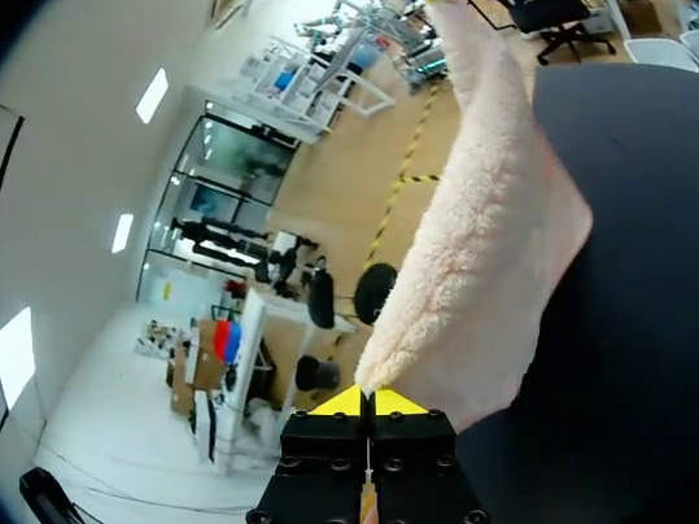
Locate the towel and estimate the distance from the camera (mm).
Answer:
[496,218], 126 mm

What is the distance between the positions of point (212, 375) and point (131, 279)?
9.466ft

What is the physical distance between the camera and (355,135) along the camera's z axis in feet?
9.242

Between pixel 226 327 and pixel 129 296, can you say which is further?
pixel 129 296

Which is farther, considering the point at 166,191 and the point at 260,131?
the point at 260,131

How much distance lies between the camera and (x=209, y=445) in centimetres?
147.0

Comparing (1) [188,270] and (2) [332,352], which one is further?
(1) [188,270]

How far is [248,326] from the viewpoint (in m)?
1.616

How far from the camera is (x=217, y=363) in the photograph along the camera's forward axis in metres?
2.338

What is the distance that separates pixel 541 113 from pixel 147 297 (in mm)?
5313

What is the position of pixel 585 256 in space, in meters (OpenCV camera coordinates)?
(0.340, -0.016, 0.290)

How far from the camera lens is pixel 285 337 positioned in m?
2.699

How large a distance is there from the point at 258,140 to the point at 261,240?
8.027 ft

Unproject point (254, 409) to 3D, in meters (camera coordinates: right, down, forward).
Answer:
(-0.914, 1.369, 2.218)

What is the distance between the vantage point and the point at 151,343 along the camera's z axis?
2921 mm

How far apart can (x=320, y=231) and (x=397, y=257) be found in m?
1.211

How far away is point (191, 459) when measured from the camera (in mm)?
1545

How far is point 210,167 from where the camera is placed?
395.5 centimetres
